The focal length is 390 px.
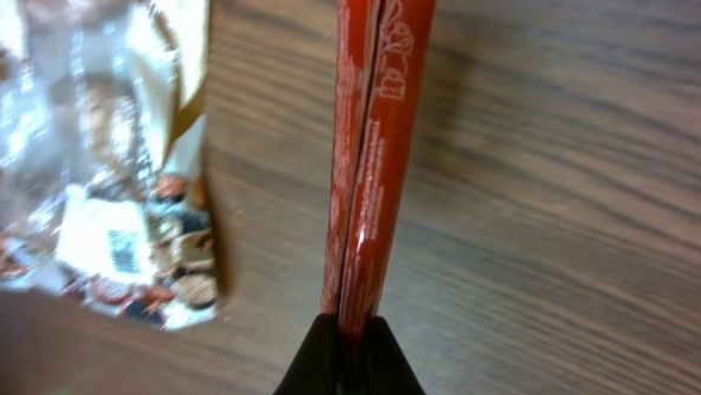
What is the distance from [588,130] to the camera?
12.7 centimetres

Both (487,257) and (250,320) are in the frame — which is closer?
(487,257)

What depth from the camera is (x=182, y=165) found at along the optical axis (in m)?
0.166

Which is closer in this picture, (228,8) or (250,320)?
(228,8)

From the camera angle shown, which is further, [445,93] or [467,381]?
[467,381]

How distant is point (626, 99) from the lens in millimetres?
121

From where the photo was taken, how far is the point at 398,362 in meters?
0.069

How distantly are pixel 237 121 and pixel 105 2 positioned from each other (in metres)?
0.063

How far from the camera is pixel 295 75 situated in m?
0.152

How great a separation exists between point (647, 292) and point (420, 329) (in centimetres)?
8.6

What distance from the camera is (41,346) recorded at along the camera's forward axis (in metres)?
0.262

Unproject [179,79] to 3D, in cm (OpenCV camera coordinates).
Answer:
(-7.1, -4.9, 16.0)

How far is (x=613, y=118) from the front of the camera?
12.4 cm

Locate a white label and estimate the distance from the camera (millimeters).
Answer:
[121, 250], 167 millimeters

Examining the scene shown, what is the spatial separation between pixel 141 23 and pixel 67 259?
4.43 inches

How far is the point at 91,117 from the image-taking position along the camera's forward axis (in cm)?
15.7

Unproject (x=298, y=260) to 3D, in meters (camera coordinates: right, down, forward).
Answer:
(-0.024, 0.029, 0.177)
